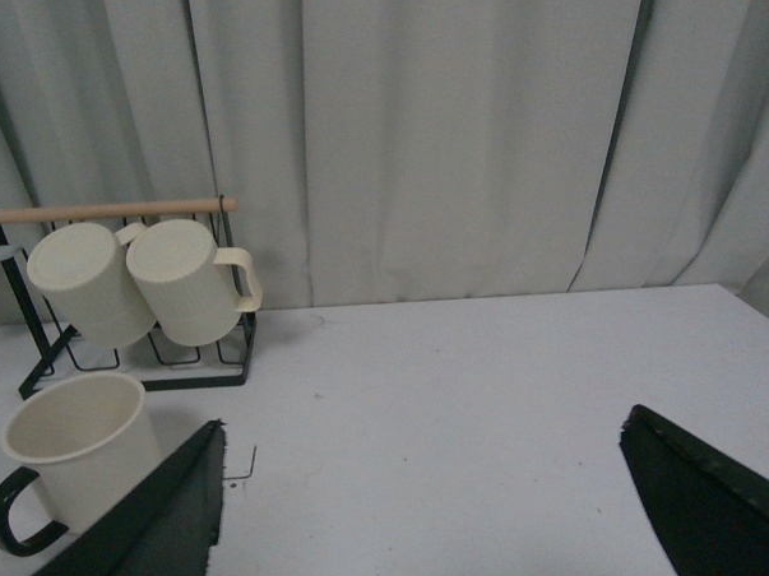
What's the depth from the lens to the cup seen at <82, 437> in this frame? Roughly 40.6 centimetres.
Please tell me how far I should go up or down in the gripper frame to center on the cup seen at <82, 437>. Moving 22.3 centimetres down aligns it.
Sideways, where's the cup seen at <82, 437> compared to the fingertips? From here, 23.4 centimetres left.
